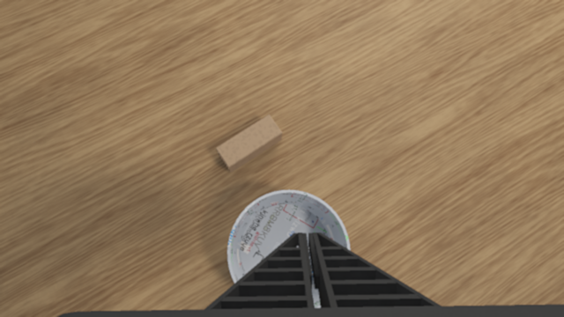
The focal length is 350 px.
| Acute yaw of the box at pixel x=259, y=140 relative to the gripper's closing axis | 34 deg |
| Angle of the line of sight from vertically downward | 13 deg |
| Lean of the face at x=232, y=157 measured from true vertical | 89 deg |
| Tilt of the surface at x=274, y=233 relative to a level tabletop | 0 deg |
